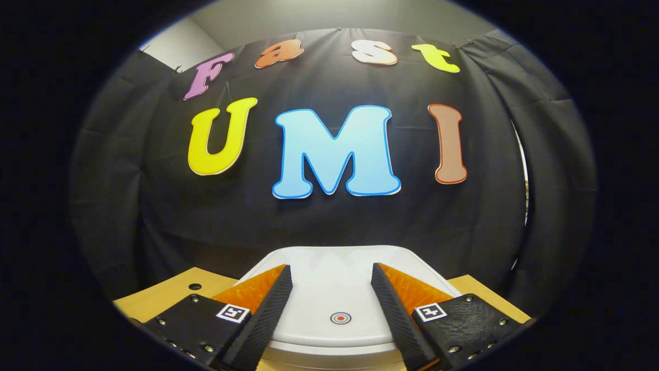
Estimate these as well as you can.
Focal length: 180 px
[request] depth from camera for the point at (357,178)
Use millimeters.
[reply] I'd say 441 millimeters.
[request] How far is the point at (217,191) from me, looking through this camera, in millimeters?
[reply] Looks like 489 millimeters.
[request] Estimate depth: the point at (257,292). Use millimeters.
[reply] It's about 90 millimeters away.
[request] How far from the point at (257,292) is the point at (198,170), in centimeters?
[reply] About 57.6 centimeters.
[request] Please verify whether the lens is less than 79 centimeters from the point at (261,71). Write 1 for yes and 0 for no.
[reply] 1
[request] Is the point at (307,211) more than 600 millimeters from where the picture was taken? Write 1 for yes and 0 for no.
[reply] 0
